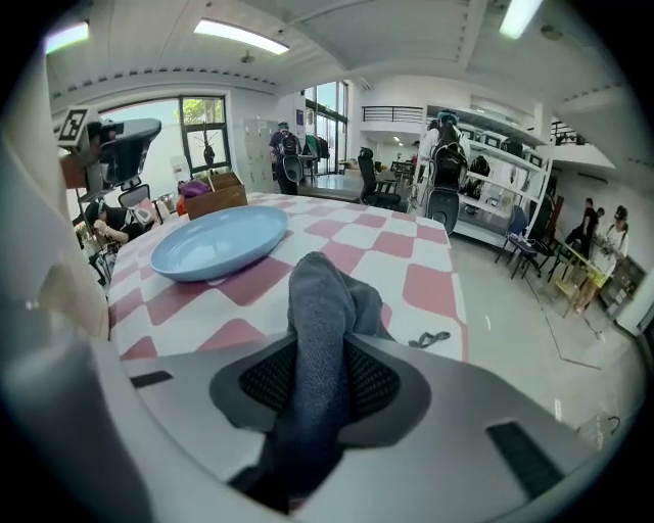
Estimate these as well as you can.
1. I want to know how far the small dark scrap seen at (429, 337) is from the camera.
Approx. 0.114 m
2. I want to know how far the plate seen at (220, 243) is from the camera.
Approx. 0.258 m
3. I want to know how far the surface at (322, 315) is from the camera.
Approx. 0.083 m
